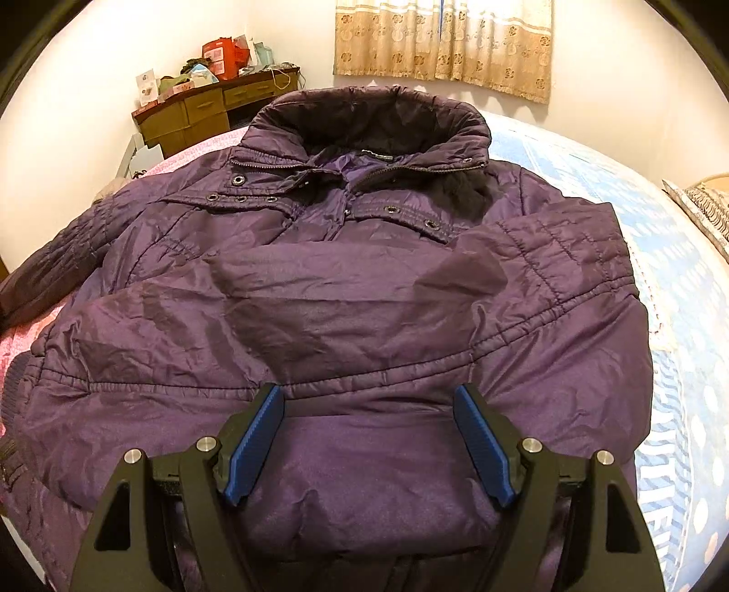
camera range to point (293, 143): 24.4 cm.
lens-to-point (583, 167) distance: 42.2 cm.
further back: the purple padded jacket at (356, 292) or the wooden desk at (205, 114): The wooden desk.
